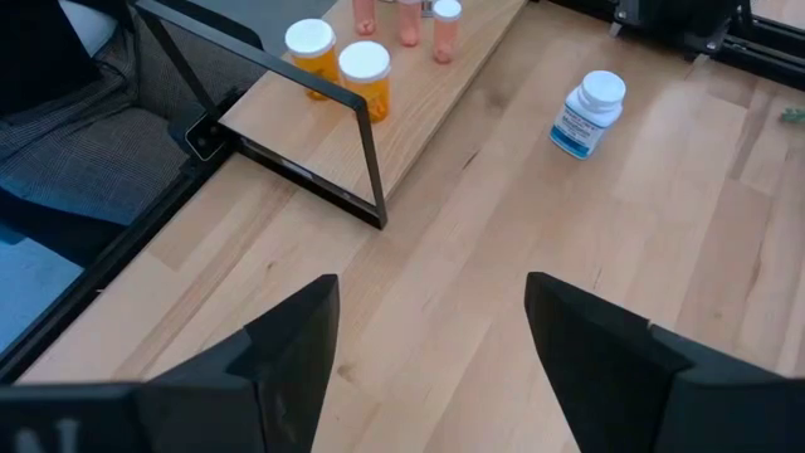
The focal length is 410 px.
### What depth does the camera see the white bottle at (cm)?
39.4

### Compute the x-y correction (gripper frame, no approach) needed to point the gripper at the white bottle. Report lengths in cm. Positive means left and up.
-16.9, 1.4

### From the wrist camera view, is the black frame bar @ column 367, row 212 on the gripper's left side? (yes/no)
yes

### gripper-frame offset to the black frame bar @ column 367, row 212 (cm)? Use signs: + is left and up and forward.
4.6, -7.5, 28.6

